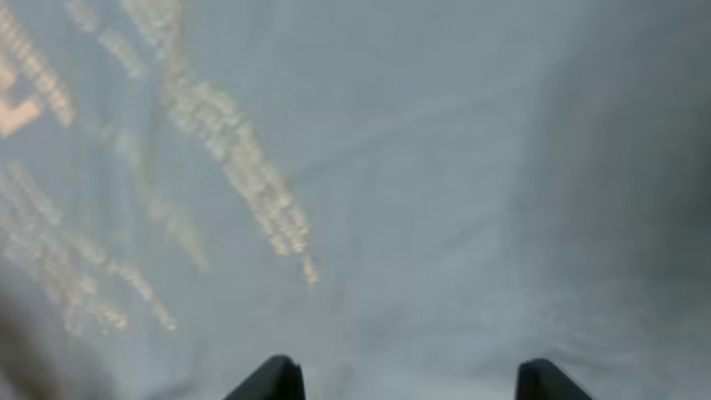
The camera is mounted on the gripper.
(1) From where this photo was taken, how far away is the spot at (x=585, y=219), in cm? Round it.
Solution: 18 centimetres
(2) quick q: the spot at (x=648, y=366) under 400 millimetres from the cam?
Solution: yes
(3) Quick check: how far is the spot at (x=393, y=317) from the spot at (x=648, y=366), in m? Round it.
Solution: 0.10 metres
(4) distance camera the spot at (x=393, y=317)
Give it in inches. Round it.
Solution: 9 inches
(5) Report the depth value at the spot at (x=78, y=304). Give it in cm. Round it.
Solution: 37 centimetres
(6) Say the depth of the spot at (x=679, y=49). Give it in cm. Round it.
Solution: 14 centimetres
